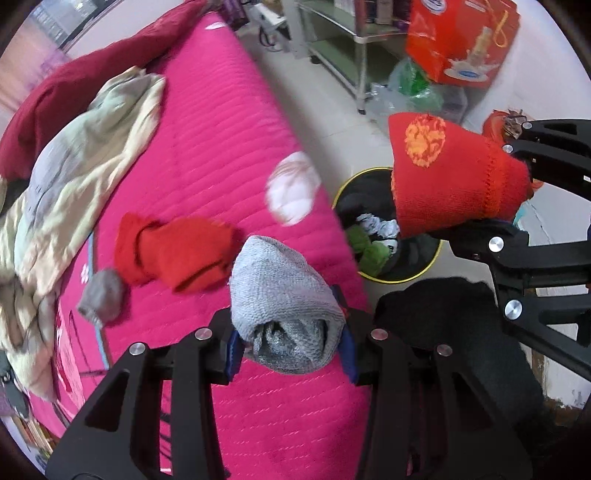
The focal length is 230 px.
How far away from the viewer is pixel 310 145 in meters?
0.766

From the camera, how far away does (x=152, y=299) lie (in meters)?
0.201

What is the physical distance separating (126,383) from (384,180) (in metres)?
0.542

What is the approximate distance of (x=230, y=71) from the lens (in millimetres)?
282

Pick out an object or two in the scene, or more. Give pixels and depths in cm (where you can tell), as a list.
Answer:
- white wad (294, 192): 21.6 cm
- pale blanket (74, 177)
- small grey sock (102, 295): 17.7 cm
- rolled grey sock (284, 307): 7.4 cm
- bin (403, 271)
- pink bed (222, 129): 24.3 cm

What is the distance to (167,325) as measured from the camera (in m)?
0.191

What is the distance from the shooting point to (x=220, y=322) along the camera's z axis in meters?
0.085

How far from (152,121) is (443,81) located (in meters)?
0.642

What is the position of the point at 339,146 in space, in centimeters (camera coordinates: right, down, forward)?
(17.8, -31.3, 74.6)

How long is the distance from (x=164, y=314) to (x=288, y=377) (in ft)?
0.443

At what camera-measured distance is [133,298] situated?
0.208 metres

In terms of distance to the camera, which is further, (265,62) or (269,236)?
(265,62)

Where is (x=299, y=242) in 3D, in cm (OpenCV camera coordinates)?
(0.9, 0.6, 19.9)

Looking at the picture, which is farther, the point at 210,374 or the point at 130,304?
the point at 130,304

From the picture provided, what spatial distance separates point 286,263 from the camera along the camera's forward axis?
0.089 meters

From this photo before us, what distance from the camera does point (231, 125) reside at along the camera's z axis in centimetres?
24.3

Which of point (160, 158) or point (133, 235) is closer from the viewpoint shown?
point (133, 235)
